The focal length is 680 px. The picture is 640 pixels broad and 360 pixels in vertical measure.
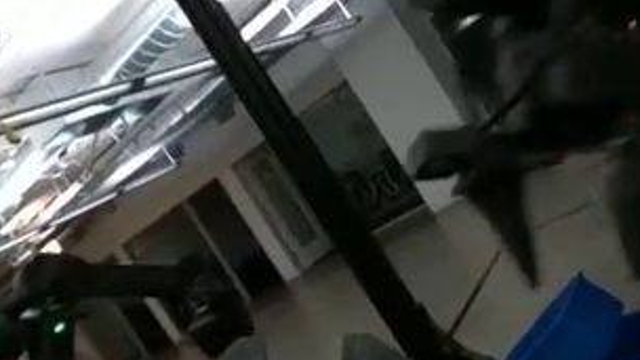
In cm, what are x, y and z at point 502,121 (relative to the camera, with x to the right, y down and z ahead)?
(10.1, -3.2, 40.4)

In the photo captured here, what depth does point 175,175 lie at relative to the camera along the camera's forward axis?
5.79 metres

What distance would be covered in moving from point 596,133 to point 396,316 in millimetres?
435

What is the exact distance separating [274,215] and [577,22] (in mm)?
5559

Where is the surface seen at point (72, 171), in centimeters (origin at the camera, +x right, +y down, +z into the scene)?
(-203.5, -7.2, 539.9)

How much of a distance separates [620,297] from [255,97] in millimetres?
2670

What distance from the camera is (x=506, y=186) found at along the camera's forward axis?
0.42m

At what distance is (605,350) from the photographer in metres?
2.54

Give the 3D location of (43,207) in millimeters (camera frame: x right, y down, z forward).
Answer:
(-2290, 220, 5375)

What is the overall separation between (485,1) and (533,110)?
0.221 ft

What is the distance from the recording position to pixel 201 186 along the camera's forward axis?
5827mm

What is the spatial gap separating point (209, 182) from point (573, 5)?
554.2cm

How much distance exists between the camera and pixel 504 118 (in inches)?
15.94

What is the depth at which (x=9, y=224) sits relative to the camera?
17.325 ft

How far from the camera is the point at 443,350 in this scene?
0.80 m

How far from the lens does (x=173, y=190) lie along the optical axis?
578.1 cm

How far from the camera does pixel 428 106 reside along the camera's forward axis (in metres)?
5.95

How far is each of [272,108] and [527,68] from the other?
40.9 cm
